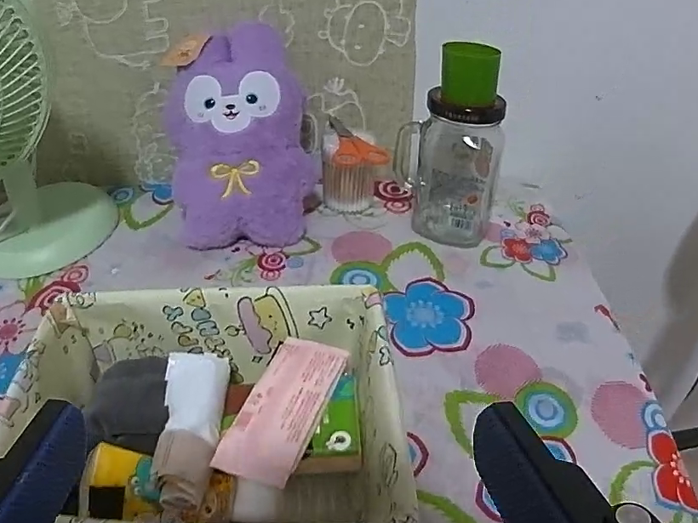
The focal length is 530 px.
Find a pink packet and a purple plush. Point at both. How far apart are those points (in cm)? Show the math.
Pink packet: at (266, 443), depth ~ 24.2 cm
Purple plush: at (232, 112), depth ~ 46.9 cm
Difference in the image plane ~ 22.9 cm
Depth difference = 46.9 - 24.2 = 22.7 cm
Straight-line distance = sqrt(difference in the image plane**2 + depth difference**2) = sqrt(22.9**2 + 22.7**2) = 32.2 cm
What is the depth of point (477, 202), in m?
0.450
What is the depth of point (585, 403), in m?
0.325
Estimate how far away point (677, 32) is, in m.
0.450
